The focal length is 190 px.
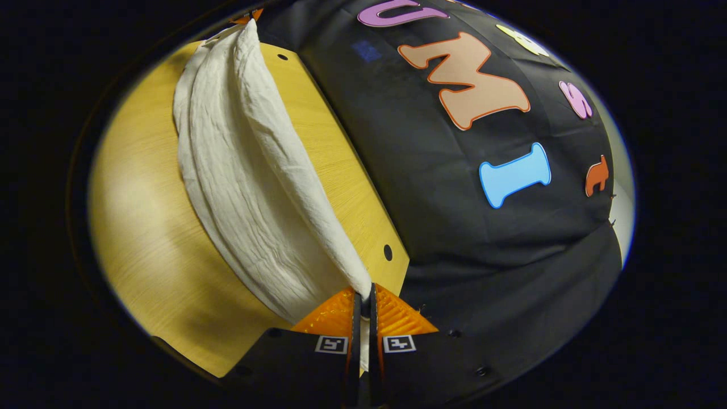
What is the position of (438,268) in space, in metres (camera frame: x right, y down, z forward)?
(0.311, 0.281, 0.682)

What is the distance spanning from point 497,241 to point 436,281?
32.5cm

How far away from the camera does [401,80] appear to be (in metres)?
0.416

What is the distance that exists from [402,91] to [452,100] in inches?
5.94

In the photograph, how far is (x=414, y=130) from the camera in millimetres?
486

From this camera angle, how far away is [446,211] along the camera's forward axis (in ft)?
1.865

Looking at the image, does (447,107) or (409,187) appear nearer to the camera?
(447,107)

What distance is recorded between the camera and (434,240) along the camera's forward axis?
2.088 feet

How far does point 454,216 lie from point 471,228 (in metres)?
0.088

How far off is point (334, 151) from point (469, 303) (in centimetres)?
86.2

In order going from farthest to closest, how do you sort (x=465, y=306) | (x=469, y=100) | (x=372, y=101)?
(x=465, y=306), (x=372, y=101), (x=469, y=100)

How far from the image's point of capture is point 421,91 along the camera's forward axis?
0.414m

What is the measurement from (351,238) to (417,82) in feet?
1.750

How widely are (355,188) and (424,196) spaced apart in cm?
22.9

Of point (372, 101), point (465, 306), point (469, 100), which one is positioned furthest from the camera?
point (465, 306)

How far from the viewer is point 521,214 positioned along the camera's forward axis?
47.4 centimetres

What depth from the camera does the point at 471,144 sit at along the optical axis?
0.440 meters

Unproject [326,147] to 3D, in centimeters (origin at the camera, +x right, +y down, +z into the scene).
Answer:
(-10.2, -18.8, 46.5)

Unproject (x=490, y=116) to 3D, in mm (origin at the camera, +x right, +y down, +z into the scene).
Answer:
(365, -301, 371)

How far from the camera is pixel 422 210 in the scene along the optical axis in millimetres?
601

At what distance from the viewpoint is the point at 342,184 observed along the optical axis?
0.474m

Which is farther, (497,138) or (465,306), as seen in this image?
(465,306)

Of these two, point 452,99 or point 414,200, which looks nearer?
point 452,99
